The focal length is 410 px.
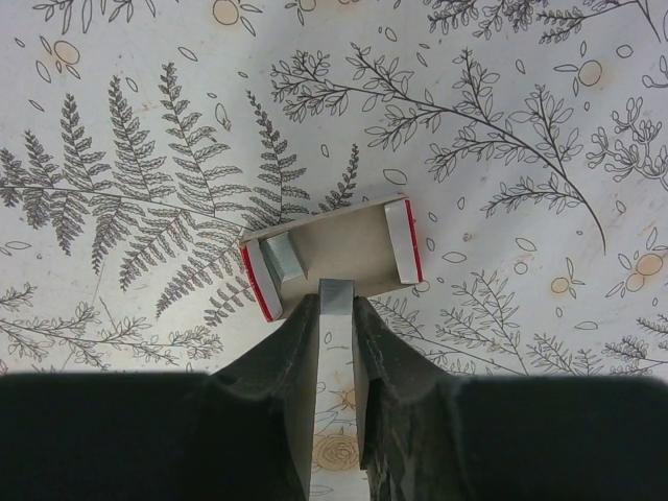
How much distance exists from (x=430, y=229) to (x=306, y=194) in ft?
0.177

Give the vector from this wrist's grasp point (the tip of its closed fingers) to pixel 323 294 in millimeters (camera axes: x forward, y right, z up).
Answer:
(1, -5, 4)

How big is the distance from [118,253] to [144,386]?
0.498 ft

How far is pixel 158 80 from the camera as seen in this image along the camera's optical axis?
143 mm

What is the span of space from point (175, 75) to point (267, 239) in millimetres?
68

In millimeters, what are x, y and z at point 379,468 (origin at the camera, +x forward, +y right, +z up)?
(64, 7, -34)

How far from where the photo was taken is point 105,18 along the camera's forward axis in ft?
0.442

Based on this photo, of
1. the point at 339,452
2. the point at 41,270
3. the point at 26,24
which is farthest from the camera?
the point at 339,452

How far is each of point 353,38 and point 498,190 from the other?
8.2cm

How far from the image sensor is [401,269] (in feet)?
0.551

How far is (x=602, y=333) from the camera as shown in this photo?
199 millimetres

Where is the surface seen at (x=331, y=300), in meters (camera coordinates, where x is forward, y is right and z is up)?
(0.151, -0.002, -0.017)

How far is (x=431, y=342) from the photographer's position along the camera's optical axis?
194 mm

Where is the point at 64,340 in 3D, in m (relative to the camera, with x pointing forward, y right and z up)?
(0.179, -0.121, -0.038)

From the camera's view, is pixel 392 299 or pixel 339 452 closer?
pixel 392 299

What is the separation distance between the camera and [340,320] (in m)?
0.186

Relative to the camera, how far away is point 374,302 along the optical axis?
0.183m

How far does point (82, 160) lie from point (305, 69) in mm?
89

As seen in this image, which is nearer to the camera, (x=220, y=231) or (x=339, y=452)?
(x=220, y=231)

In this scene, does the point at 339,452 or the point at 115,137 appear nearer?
the point at 115,137

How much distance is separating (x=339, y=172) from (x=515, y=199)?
2.93 inches

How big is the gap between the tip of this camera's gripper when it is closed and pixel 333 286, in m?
0.007

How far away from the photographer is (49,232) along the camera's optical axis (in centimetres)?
16.0

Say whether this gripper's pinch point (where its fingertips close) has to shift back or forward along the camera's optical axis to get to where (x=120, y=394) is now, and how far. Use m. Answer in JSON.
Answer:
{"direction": "back", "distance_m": 0.116}

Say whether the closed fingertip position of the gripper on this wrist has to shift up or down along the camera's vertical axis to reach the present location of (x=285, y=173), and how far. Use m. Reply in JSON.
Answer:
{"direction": "up", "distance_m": 0.050}

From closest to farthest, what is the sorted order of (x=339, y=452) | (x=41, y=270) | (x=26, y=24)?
(x=26, y=24), (x=41, y=270), (x=339, y=452)

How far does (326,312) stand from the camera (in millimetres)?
154
